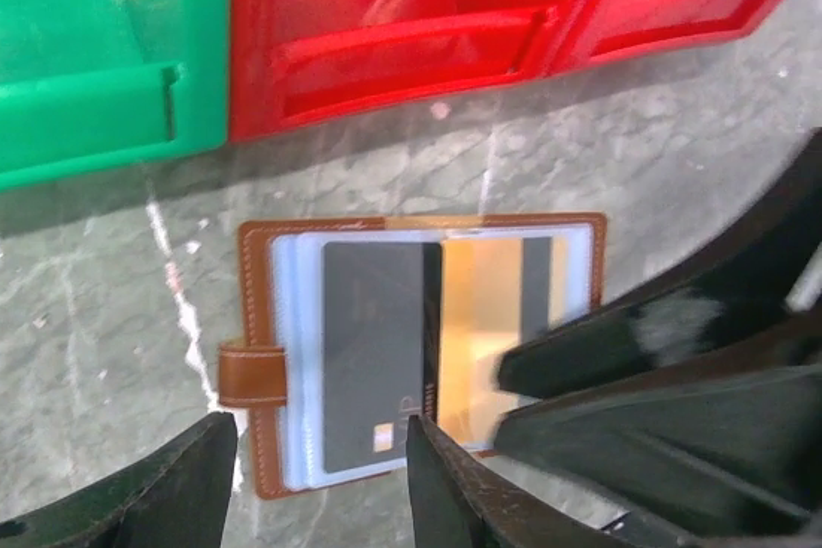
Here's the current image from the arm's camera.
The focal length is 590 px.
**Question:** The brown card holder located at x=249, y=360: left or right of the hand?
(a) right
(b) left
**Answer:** b

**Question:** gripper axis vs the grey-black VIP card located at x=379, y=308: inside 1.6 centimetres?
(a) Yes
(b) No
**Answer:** b

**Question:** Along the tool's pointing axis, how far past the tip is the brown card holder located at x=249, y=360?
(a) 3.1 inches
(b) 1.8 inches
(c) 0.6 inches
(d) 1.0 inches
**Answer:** b

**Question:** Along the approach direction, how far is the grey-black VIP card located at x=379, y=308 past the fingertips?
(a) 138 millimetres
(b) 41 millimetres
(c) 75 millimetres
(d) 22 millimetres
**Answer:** c

